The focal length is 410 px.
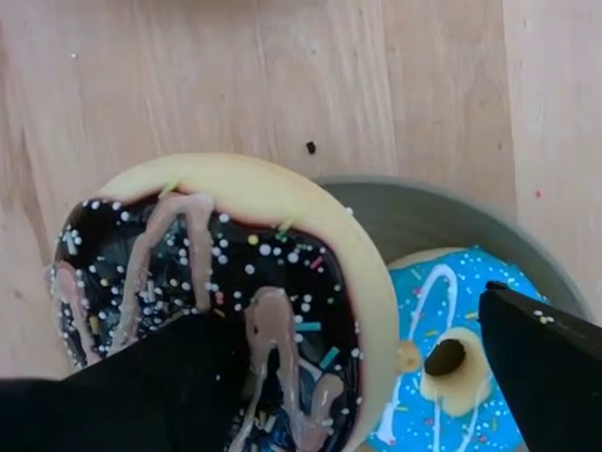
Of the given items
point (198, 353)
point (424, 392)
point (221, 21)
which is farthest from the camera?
point (221, 21)

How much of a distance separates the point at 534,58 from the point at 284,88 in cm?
9.7

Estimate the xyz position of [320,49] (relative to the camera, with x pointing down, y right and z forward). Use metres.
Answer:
(-0.065, 0.007, 0.148)

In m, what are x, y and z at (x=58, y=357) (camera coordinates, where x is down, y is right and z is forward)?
(0.050, -0.092, 0.158)

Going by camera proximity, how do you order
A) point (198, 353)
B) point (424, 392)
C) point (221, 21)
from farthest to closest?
point (221, 21) > point (424, 392) > point (198, 353)

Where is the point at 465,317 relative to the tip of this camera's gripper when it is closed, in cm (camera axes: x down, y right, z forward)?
(1.0, 3.4, 1.6)

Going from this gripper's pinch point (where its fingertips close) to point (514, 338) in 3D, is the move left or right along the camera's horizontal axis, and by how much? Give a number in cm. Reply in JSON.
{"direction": "right", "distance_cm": 2.7}

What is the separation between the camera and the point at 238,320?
0.08 metres

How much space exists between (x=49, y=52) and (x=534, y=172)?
18.6 centimetres

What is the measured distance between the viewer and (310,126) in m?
0.15

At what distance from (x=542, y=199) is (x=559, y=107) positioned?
3.6 centimetres

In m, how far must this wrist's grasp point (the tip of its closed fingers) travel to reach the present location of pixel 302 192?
0.04

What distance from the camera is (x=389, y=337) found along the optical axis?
0.07 m

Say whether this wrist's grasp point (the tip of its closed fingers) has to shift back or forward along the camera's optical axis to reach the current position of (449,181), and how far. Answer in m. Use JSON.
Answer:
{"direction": "forward", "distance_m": 0.045}

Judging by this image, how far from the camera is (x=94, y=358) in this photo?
8.7 centimetres

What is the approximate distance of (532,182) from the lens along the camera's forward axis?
0.15m

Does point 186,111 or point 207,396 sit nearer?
point 207,396

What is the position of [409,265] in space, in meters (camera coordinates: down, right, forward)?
(0.013, 0.036, 0.129)

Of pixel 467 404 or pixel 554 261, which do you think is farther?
pixel 554 261

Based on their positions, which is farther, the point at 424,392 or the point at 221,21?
the point at 221,21

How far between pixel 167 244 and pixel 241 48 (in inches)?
3.87

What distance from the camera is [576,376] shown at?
64 mm

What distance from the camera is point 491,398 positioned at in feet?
0.41

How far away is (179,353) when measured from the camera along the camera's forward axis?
0.07m

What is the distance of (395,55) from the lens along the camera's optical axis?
0.488 ft

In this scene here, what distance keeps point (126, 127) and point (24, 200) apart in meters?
0.05
